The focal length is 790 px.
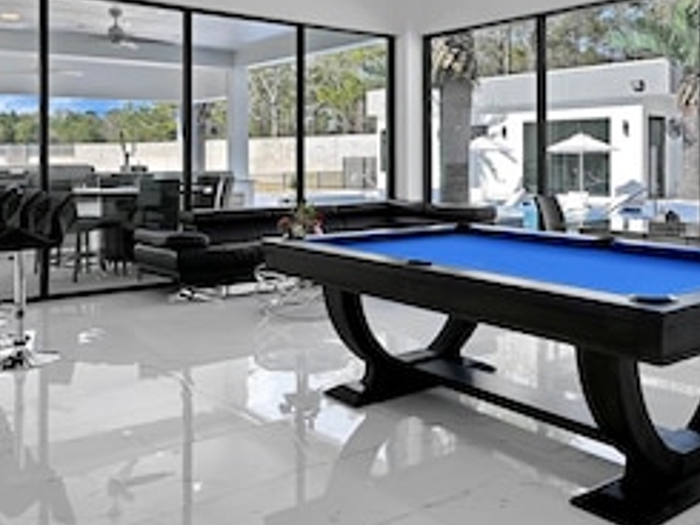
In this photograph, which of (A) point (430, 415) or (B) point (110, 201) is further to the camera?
(B) point (110, 201)

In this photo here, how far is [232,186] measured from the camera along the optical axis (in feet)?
28.6

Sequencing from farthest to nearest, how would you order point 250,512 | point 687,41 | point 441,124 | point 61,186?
1. point 441,124
2. point 61,186
3. point 687,41
4. point 250,512

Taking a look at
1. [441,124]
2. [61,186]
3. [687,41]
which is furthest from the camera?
[441,124]

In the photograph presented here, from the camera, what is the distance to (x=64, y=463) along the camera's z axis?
371cm

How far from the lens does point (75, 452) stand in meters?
3.83

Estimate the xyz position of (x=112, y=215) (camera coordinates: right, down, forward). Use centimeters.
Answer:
(-217, -50, 813)

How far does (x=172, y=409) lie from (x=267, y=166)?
16.0ft

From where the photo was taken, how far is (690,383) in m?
4.32

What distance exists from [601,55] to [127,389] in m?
5.16

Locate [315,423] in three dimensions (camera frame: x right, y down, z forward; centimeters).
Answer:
(-12, 74, 397)

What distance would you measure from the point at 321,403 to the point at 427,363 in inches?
22.4

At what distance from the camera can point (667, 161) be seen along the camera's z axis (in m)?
6.72

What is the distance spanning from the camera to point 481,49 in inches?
340

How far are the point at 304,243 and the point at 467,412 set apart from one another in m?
1.15

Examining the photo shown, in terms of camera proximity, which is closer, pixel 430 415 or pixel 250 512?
pixel 250 512

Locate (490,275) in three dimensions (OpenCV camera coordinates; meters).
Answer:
(0.53, 0.04, 2.93)

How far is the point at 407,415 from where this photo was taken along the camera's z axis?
401 centimetres

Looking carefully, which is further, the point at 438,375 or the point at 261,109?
the point at 261,109

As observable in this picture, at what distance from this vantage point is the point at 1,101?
24.6 ft

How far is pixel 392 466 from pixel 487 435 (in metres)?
0.52

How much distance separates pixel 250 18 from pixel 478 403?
5476 millimetres

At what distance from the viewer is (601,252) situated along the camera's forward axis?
151 inches
